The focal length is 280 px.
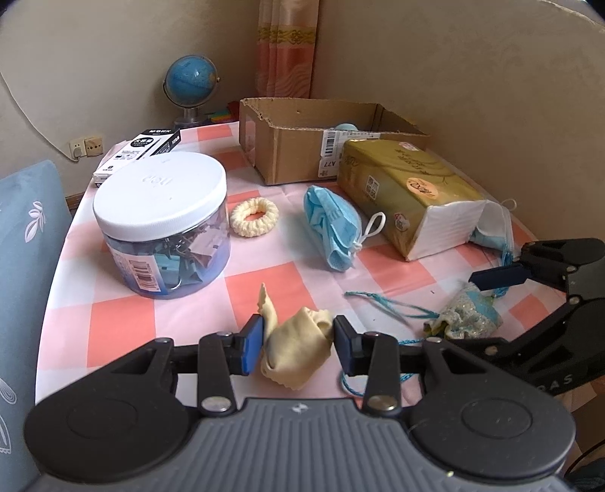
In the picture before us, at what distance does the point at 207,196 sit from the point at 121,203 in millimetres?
59

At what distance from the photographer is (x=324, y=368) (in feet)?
0.525

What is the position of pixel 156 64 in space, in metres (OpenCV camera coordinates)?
(-0.597, -0.793, 0.869)

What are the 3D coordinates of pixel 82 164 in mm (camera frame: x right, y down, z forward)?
(-1017, -422, 986)

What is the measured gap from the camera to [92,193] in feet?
0.911

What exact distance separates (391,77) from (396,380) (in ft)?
2.140

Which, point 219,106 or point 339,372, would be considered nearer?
point 339,372

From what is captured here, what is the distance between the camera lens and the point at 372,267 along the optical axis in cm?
22.9

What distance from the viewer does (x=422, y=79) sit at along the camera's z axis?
0.447 m

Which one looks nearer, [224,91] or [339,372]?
[339,372]

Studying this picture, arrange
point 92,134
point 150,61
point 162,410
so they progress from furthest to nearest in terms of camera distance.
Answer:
point 92,134 → point 150,61 → point 162,410

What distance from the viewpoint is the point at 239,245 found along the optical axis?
0.236 meters

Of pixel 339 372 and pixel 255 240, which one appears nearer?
pixel 339 372

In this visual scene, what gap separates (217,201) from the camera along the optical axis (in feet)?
0.569

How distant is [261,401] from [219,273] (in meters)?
0.161

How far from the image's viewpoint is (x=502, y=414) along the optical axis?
0.046 m

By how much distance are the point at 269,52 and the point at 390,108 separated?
49.9 centimetres

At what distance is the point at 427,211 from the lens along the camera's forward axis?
0.658 feet

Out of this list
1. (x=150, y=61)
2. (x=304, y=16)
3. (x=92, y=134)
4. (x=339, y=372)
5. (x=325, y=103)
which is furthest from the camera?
(x=92, y=134)

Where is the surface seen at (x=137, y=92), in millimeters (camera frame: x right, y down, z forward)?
(-694, -689, 912)

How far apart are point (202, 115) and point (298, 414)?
1238 millimetres

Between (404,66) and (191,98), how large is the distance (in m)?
0.785

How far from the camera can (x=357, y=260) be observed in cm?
23.4
